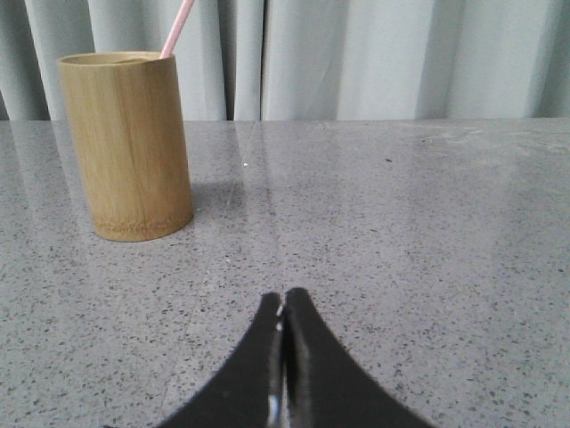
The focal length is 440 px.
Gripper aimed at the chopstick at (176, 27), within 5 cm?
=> no
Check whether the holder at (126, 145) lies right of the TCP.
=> no
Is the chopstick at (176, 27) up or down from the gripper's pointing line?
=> up
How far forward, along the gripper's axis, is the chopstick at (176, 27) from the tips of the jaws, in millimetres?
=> around 237 mm
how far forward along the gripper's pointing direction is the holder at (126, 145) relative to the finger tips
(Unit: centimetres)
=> around 20 cm
